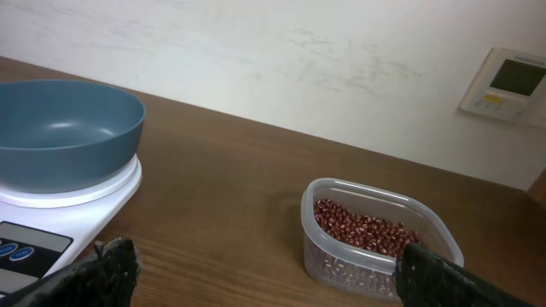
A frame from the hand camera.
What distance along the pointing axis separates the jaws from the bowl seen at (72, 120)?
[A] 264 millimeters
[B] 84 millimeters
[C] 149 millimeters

A

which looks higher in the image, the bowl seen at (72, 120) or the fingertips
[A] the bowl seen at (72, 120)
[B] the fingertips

A

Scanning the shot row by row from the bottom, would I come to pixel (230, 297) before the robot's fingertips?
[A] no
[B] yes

B

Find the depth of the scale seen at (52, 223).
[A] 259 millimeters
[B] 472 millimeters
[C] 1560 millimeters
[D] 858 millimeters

A

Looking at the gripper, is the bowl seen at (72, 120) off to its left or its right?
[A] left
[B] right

A

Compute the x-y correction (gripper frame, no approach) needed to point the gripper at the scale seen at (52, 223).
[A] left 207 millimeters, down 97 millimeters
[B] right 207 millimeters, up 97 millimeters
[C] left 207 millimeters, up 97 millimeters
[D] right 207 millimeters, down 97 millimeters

A

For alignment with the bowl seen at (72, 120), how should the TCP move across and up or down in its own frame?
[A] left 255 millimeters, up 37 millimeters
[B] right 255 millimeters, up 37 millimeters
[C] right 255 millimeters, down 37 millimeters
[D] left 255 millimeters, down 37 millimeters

D

